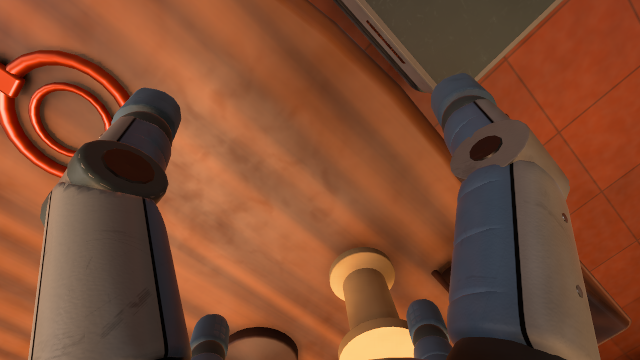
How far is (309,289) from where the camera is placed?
293 mm

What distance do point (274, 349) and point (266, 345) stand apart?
0.033 feet

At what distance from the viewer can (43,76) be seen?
203 millimetres

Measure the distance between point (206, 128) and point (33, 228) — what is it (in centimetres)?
18.6

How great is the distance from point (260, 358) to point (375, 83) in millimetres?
298

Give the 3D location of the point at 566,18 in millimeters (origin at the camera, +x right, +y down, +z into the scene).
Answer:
(770, -504, 880)

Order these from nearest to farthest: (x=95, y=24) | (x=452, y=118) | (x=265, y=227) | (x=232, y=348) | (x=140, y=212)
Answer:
(x=140, y=212)
(x=452, y=118)
(x=95, y=24)
(x=265, y=227)
(x=232, y=348)

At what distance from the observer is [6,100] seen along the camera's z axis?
0.660 feet

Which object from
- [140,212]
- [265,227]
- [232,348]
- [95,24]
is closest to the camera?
[140,212]

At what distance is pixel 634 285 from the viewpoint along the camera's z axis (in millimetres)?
1349

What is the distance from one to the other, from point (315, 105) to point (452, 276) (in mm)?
181

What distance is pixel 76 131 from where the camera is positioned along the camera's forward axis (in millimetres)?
219

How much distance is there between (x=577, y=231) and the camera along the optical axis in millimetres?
1206

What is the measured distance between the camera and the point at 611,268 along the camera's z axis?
1.299 m

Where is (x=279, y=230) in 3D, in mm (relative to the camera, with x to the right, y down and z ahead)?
(-38, 47, 263)

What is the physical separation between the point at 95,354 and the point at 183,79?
0.206 meters

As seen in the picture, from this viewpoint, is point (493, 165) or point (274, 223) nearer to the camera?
point (493, 165)

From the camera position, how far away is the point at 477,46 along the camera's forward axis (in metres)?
0.665

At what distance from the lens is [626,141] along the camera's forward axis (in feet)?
3.458

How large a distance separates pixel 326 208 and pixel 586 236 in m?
1.512

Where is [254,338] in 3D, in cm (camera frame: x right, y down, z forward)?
(-6.9, 16.8, 29.9)

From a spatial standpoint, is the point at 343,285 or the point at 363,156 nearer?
the point at 363,156

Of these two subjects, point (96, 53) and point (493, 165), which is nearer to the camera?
point (493, 165)
